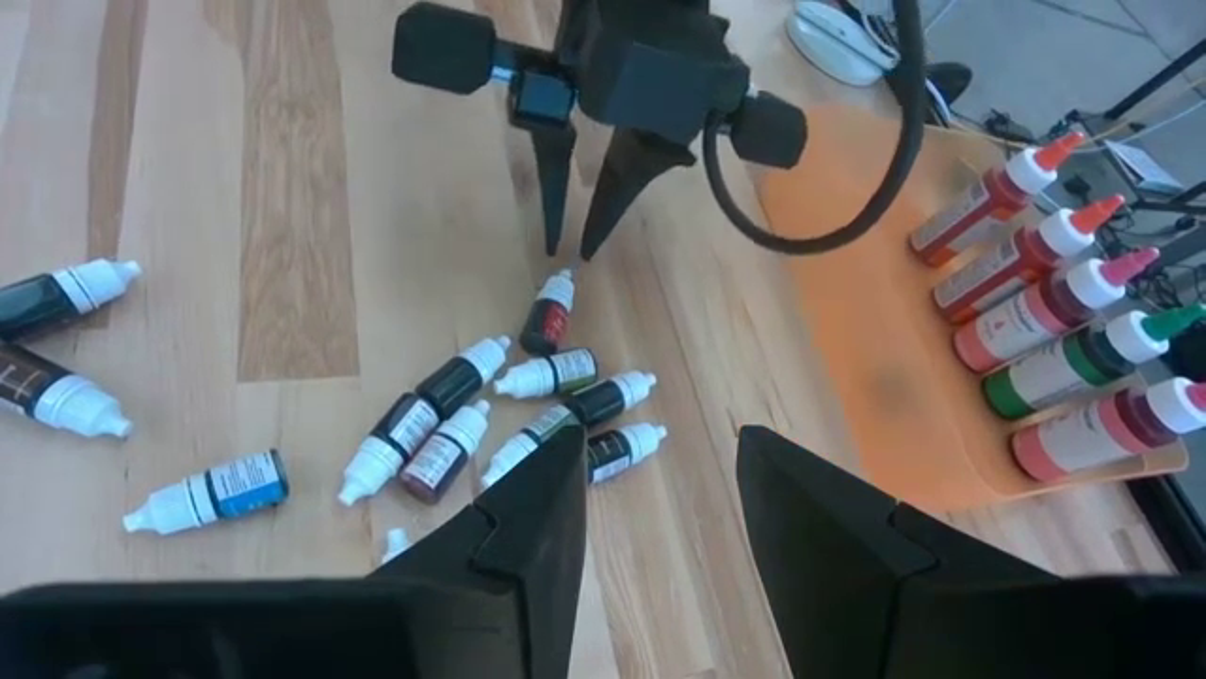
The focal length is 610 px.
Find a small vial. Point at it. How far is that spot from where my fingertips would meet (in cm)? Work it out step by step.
Where the fingertips would meet: pixel (663, 446), depth ≈ 10.9 cm
Small vial: pixel (236, 489), depth ≈ 21.0 cm
Ahead = object depth − fingertip depth = 21.0 − 10.9 = 10.1 cm
Right of the fingertips ≈ -13.8 cm
Down from the fingertips ≈ 3.2 cm
Straight-line distance = √(ahead² + right² + down²) = √(10.1² + (-13.8)² + 3.2²) = 17.4 cm
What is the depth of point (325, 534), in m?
0.229
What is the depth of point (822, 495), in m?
0.076
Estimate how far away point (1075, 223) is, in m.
0.364
